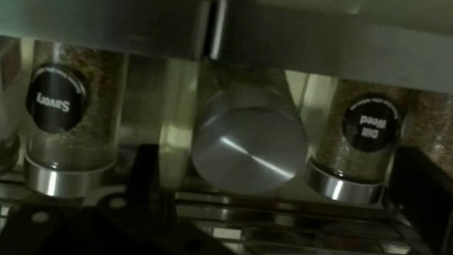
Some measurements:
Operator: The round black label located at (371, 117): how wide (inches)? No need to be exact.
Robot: Close to 1 in.
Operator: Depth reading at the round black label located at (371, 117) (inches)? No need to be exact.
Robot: The depth is 9 in.
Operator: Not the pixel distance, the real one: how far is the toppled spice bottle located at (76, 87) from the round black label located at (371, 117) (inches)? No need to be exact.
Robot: It comes to 6 in.
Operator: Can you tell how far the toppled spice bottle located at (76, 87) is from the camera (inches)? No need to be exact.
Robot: 7 in or so.
